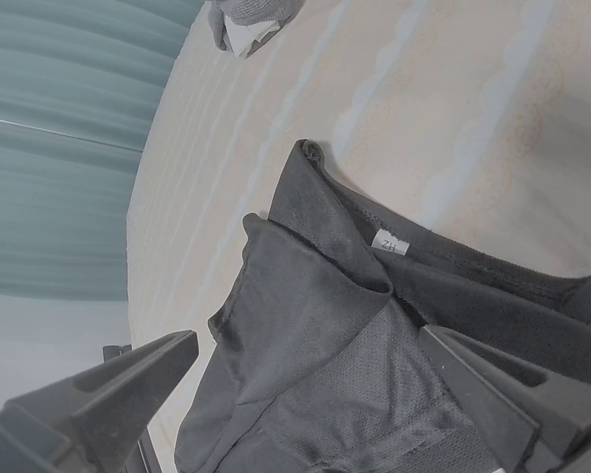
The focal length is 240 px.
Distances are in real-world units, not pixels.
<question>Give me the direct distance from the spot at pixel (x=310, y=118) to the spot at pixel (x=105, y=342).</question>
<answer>That's roughly 259cm.</answer>
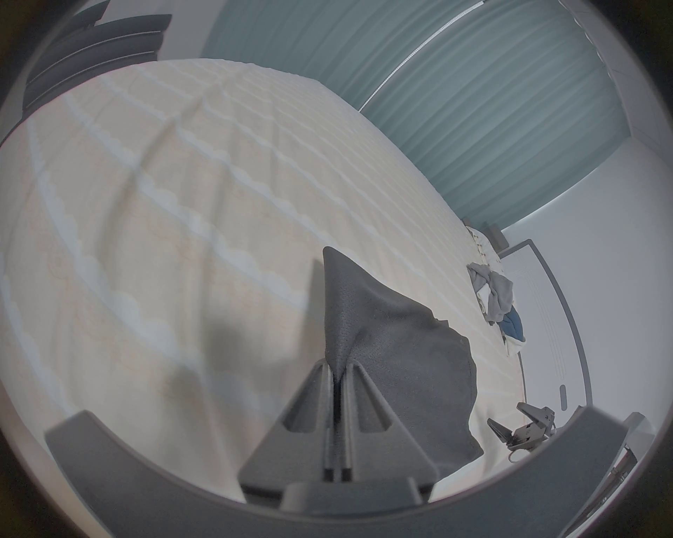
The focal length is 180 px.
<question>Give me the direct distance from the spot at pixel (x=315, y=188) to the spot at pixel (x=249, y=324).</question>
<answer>That's roughly 18cm.</answer>
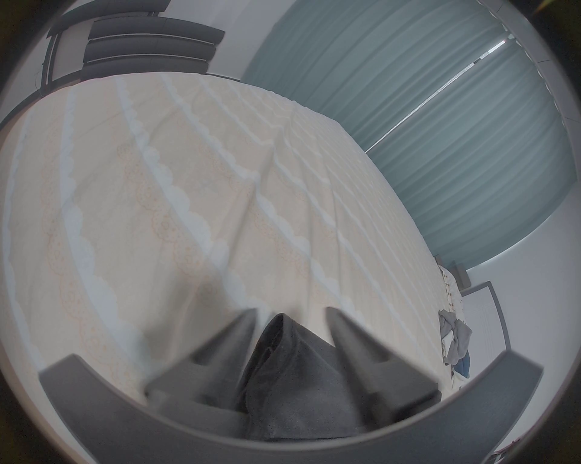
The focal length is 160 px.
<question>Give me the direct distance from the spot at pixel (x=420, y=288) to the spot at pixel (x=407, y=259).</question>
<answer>That's roughly 11cm.</answer>
